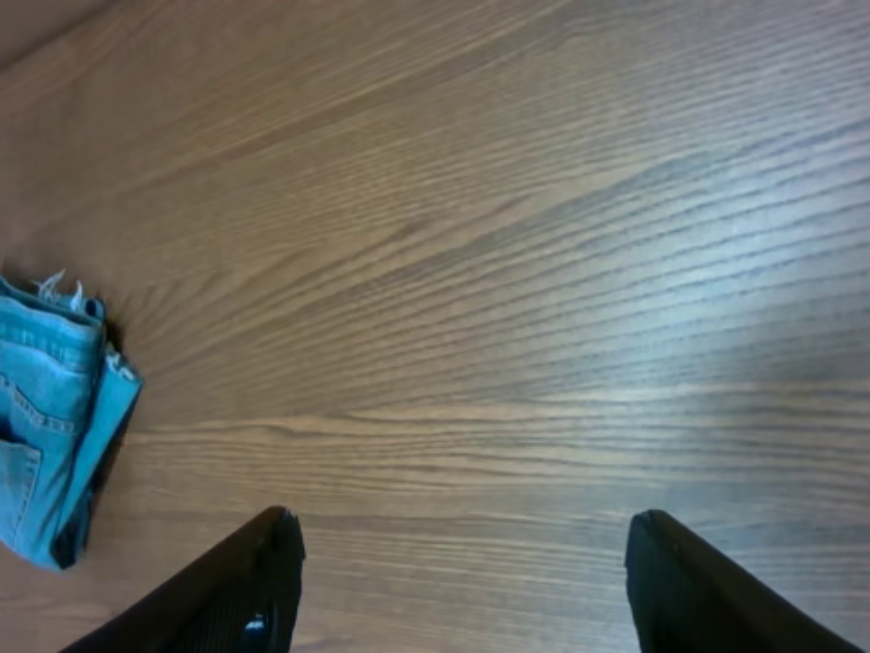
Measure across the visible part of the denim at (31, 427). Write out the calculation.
Real size: about 23.8 cm
Opposite edges: (27, 558), (37, 294)
Apparent size = sqrt((37 - 27)^2 + (558 - 294)^2) = 264 px
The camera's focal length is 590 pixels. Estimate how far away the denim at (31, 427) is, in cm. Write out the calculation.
Distance = focal length * real size / apparent size = 590 * 23.8 / 264 = 53.2 cm
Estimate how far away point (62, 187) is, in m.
0.555
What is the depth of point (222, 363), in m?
0.467
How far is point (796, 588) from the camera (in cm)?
29.3
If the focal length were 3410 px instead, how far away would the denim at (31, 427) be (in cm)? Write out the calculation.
Distance = focal length * real size / apparent size = 3410 * 23.8 / 264 = 307.4 cm
